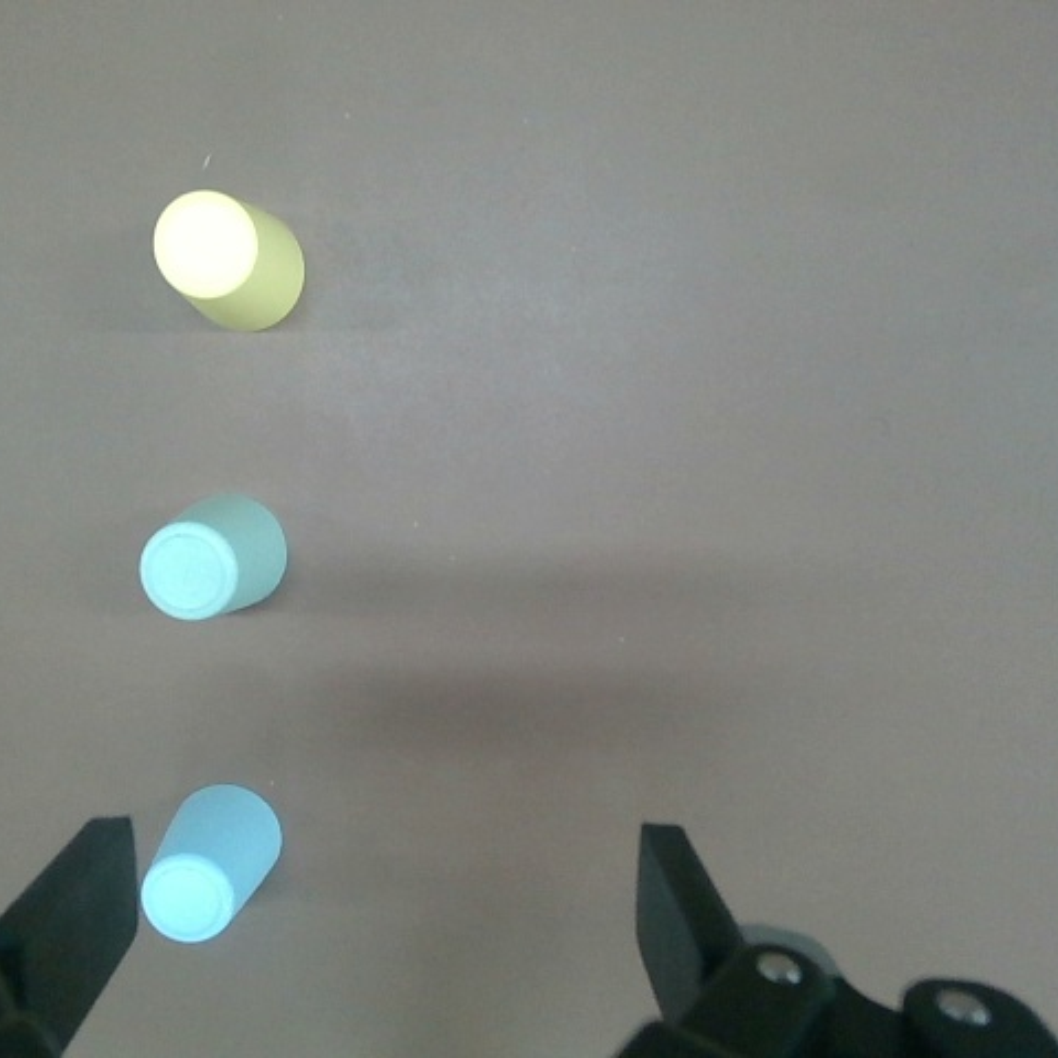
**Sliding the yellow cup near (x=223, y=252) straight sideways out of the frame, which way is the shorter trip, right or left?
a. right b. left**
b

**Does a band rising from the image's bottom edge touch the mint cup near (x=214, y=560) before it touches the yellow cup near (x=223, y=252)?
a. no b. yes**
b

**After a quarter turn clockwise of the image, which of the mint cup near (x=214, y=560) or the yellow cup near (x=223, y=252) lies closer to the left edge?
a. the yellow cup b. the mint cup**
b

